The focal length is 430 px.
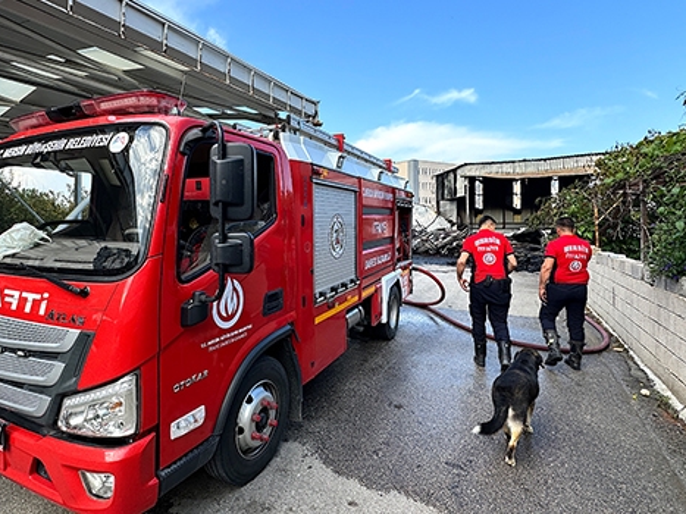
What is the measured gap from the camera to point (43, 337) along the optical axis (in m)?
1.84

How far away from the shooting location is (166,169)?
2.05 m

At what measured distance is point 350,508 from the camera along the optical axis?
8.40ft

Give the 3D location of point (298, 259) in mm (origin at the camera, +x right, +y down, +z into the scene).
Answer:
(-343, 17, 3226)

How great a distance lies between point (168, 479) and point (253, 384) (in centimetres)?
81

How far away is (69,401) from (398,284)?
17.8 feet

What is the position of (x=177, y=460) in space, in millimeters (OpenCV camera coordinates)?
(-832, 1017, 2065)

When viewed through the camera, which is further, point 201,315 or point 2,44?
point 2,44

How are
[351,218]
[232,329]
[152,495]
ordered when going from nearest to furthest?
[152,495] → [232,329] → [351,218]

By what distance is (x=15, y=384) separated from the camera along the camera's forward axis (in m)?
1.89

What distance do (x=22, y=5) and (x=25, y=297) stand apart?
4.15m

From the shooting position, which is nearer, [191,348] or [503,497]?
[191,348]

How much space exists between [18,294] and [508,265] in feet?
15.2

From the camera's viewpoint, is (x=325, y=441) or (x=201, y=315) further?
(x=325, y=441)

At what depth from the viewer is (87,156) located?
2254mm

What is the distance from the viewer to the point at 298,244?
3.22 meters

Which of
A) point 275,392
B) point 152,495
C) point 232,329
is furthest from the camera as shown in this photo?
point 275,392

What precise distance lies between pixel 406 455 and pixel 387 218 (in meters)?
3.41

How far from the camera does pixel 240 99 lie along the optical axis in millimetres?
7666

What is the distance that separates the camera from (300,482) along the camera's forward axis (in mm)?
2775

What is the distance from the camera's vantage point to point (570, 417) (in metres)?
3.98

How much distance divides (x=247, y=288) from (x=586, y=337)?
5846mm

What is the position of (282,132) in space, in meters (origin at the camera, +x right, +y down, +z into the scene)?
(-0.49, -0.99, 3.41)
